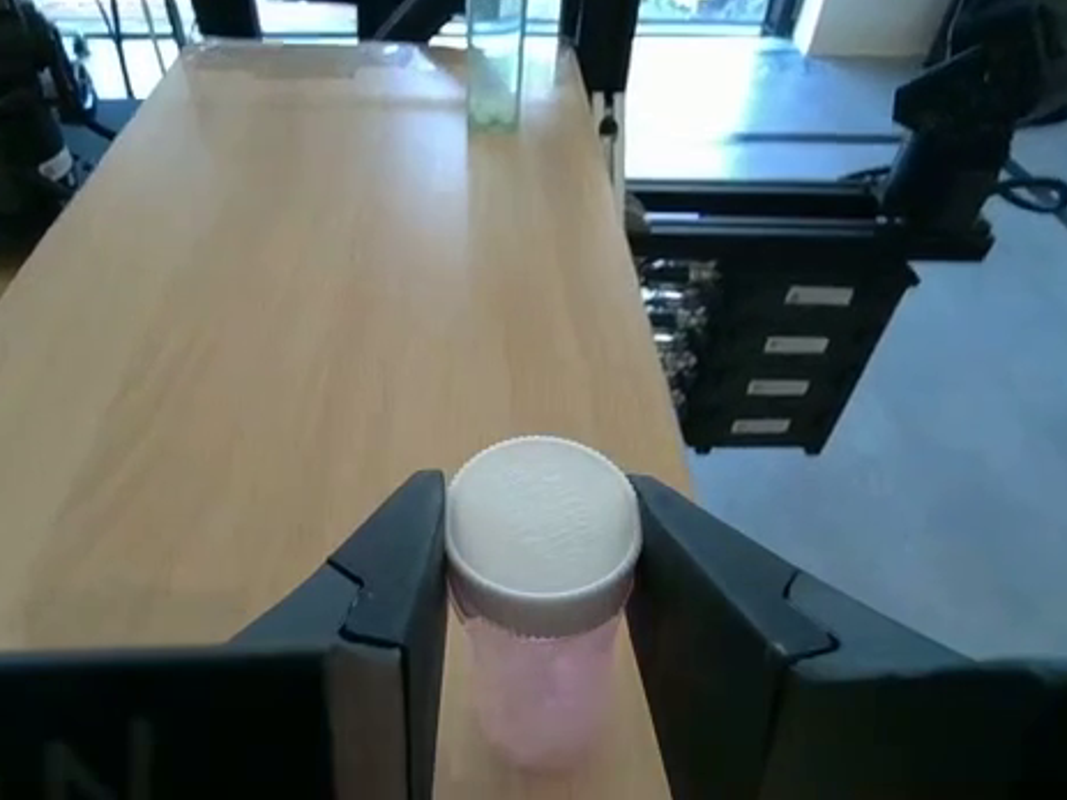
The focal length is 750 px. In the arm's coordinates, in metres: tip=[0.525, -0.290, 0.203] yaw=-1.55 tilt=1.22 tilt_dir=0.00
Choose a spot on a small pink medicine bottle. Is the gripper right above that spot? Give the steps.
Small pink medicine bottle: pixel (533, 586)
Where the gripper would land: (543, 522)
Error right in the picture ~ -0.003 m
Error up in the picture ~ -0.018 m
Picture right, in the arm's axes = (cos(yaw), sin(yaw)) = (cos(-1.55), sin(-1.55)) = (0.021, -1.000)
Picture up, in the arm's axes = (-sin(yaw), cos(yaw)) = (1.000, 0.021)
Move = error right * picture right + error up * picture up = -0.003 * (0.021, -1.000) + (-0.018) * (1.000, 0.021) = (-0.018, 0.003) m
New position = tip + move = (0.525, -0.290) + (-0.018, 0.003) = (0.507, -0.287) m
Length of the move = sqrt((-0.018)**2 + 0.003**2) = 0.018 m
Lined up (within 0.02 m)? 0.018 < 0.02, so yes
